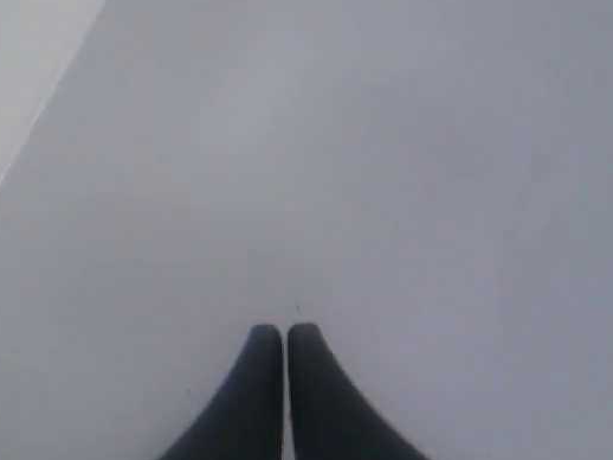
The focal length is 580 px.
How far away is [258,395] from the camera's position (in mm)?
88

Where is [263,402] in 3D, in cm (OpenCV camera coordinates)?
(-0.6, 2.5, 8.7)

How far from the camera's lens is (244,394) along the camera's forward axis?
0.286 ft

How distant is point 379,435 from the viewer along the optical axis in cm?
7.6

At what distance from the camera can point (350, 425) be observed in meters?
0.08

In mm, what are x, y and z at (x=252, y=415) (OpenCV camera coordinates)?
(-8, 26, 83)

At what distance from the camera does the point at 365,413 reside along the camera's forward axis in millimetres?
83

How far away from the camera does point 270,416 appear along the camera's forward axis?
8.6cm

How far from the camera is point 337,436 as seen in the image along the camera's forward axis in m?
0.08

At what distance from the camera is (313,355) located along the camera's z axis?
100mm

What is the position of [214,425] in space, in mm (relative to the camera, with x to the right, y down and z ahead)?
(-12, 26, 79)

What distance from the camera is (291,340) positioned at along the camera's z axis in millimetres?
112
